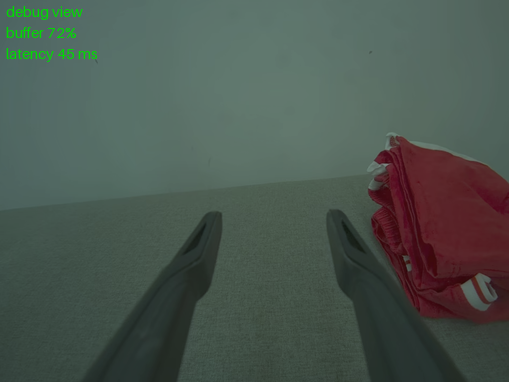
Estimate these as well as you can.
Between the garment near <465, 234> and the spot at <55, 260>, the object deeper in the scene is the spot at <55, 260>.
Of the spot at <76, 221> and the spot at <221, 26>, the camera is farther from the spot at <221, 26>.
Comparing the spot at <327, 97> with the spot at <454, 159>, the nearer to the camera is the spot at <454, 159>.
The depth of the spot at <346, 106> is 22.8 in.
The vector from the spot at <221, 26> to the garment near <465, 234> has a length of 21.9 in.
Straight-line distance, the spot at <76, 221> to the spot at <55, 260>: 4.2 in.
